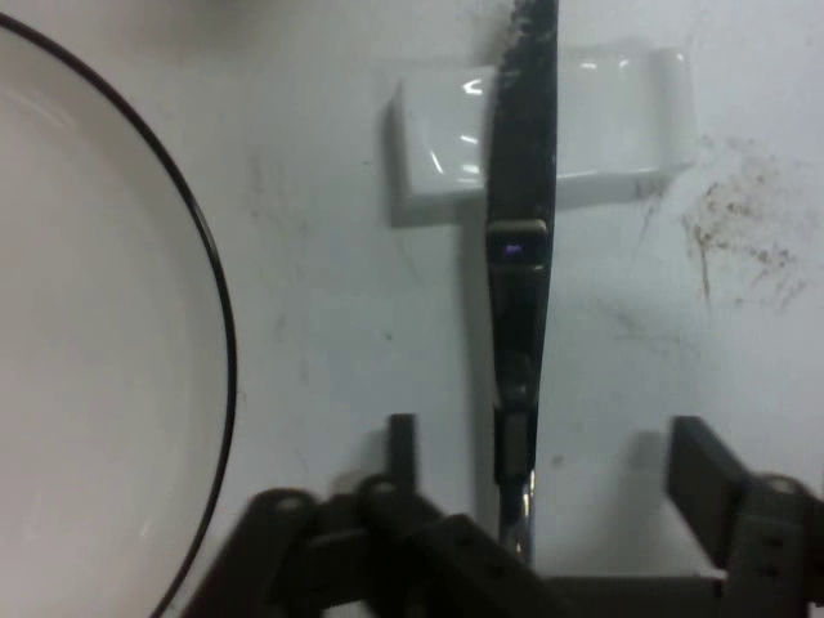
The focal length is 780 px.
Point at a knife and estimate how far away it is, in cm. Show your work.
Location: (524, 121)
Edges: (488, 279), (549, 282)
Size in the image = sqrt((549 - 488)^2 + (282 - 279)^2) = 61 px
Physical size ≈ 1.5 cm
Depth = focal length * physical size / size in the image = 780 * 1.5 / 61 = 19.2 cm
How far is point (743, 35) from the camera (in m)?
0.210
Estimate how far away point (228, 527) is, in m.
0.208
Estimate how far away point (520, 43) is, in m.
0.189
